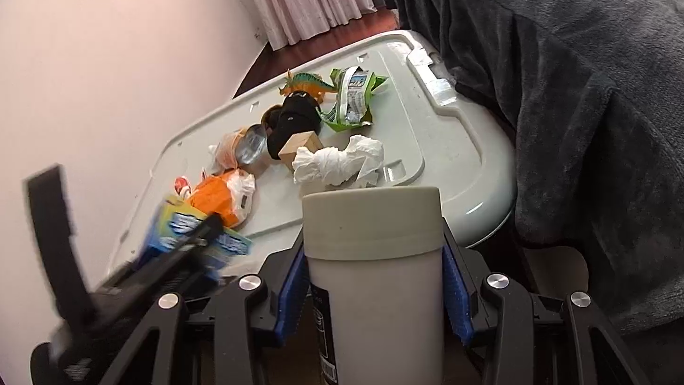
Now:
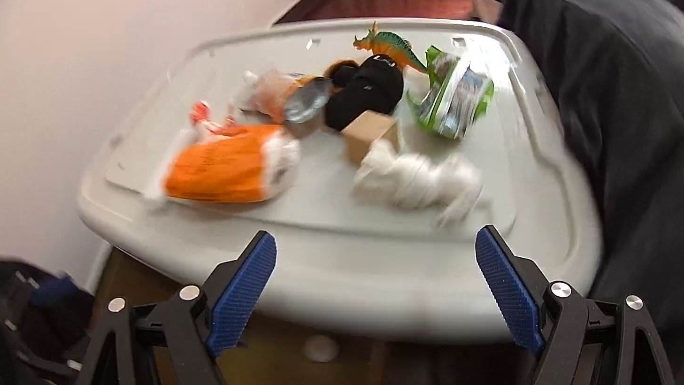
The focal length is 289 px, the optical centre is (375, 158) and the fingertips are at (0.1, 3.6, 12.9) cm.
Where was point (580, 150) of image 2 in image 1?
[471, 91]
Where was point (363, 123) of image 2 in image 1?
[291, 143]
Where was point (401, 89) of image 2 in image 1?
[316, 110]
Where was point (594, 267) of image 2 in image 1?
[508, 171]
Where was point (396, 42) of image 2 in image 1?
[307, 78]
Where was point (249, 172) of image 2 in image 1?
[222, 205]
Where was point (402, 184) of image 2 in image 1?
[321, 168]
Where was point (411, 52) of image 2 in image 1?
[320, 81]
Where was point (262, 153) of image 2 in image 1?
[228, 189]
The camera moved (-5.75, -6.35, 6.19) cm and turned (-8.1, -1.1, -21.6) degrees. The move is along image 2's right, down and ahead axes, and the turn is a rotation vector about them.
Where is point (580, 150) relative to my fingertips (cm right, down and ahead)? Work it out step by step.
In image 1: (471, 91)
Lens distortion: too large to triangulate
Depth by eye ≈ 22.3 cm
Right of the camera ≈ 19.4 cm
Down from the camera ≈ -0.8 cm
Offset = (right, down, depth) - fingertips = (19.4, -0.8, 22.3) - (0.1, 3.6, 12.9) = (19.3, -4.4, 9.4) cm
Would closing now pinch that exact spot? no
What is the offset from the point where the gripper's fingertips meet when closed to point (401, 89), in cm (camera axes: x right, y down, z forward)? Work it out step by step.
In image 1: (316, 110)
Lens distortion: small
With the camera's turn undone = (316, 110) rotated by (8.1, 1.1, 21.6) degrees = (350, 50)
Shift in x = 350 - 401 = -51 px
Pixels from centre = 350 - 375 = -25 px
Depth = (focal length · move right - pixels from centre · move ahead) / shift = (289 · (-5.75) - (-25) · 6.19) / (-51) = (-1661.75 - (-154.75)) / (-51) = -1507 / (-51) = 29.5 cm
Right of the camera ≈ 2.7 cm
Down from the camera ≈ -7.2 cm
Offset = (right, down, depth) - fingertips = (2.7, -7.2, 29.5) - (0.1, 3.6, 12.9) = (2.6, -10.8, 16.6) cm
Would closing now pinch that exact spot? no
